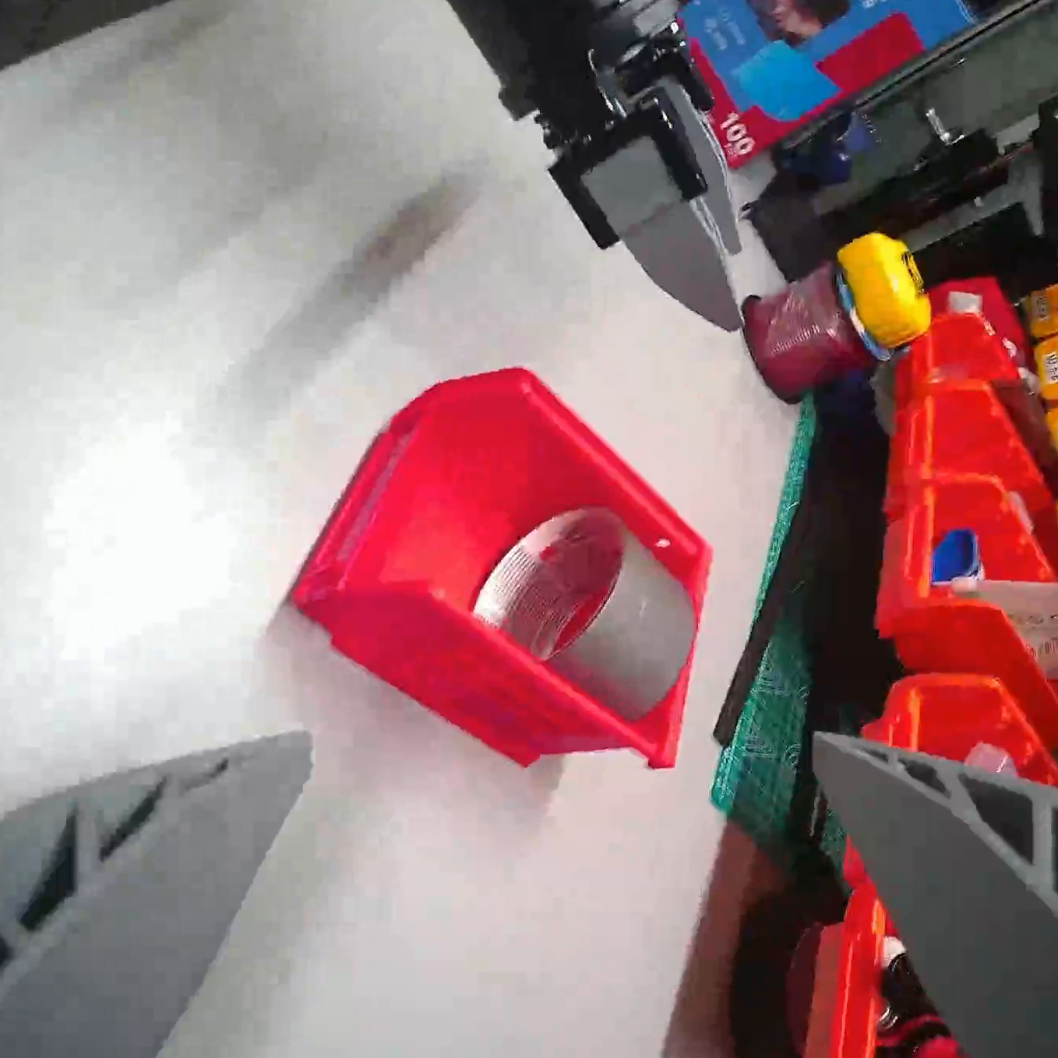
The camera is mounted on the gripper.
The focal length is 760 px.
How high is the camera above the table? The camera is 259 millimeters above the table.
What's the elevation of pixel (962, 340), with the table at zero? Pixel (962, 340) is 133 millimeters above the table.
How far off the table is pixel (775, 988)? Relative to the table, the height of pixel (775, 988) is 21 millimeters.
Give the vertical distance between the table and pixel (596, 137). Measured up from the table, pixel (596, 137) is at 151 millimeters.
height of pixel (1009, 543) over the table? Relative to the table, the height of pixel (1009, 543) is 146 millimeters.
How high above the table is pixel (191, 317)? Pixel (191, 317) is 0 millimeters above the table.
